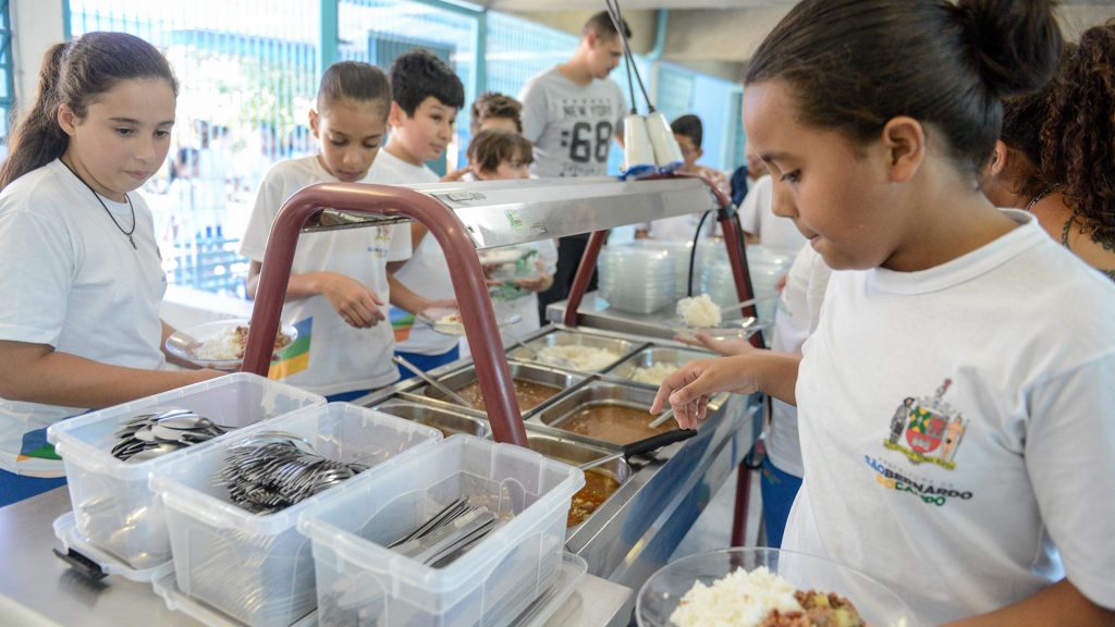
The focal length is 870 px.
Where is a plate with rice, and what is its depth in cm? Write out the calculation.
Position in the image: (764, 592)
Opposite edges: (640, 590), (908, 606)
Size in pixels = √((908 − 640)² + (606 − 590)²) = 268 px
True size ≈ 25.2 cm
Depth = focal length × true size / size in pixels = 870 × 25.2 / 268 = 81.8 cm
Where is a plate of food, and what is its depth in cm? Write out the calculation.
Position in the image: (220, 343)
Opposite edges: (167, 348), (296, 336)
Size in pixels = √((296 − 167)² + (348 − 336)²) = 130 px
True size ≈ 22.6 cm
Depth = focal length × true size / size in pixels = 870 × 22.6 / 130 = 151.2 cm
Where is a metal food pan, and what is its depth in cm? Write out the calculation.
Position in the image: (516, 375)
Opposite edges: (416, 391), (586, 377)
Size in pixels = √((586 − 416)² + (391 − 377)²) = 171 px
True size ≈ 33.9 cm
Depth = focal length × true size / size in pixels = 870 × 33.9 / 171 = 172.5 cm
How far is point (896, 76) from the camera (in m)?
0.774
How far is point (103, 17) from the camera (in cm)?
230.3
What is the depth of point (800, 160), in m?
0.818
